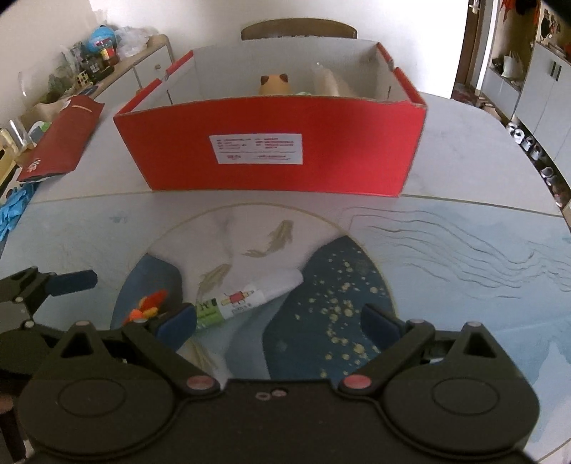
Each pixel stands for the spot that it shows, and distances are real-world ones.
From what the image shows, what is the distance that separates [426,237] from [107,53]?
1229mm

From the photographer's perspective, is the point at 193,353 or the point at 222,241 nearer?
the point at 193,353

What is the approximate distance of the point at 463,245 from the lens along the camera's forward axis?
0.690 ft

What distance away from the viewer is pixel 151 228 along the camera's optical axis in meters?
0.254

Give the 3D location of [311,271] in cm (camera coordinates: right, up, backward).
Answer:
(2.5, -2.2, -21.3)

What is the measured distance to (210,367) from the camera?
0.176 metres

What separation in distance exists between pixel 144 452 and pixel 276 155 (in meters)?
0.222

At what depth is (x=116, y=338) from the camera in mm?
74

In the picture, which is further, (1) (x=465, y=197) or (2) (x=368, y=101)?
(1) (x=465, y=197)

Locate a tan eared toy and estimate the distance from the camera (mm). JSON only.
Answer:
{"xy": [274, 84], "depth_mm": 268}

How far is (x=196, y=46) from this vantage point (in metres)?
0.868

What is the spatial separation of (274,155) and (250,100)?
0.057 metres

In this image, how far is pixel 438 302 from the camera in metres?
0.185

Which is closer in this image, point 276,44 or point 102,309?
point 102,309

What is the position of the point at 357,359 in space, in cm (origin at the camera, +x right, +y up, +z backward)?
(5.5, -8.3, -17.0)

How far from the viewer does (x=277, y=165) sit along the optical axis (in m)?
0.233

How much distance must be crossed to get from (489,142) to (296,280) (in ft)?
1.253

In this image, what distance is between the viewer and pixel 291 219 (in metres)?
0.243
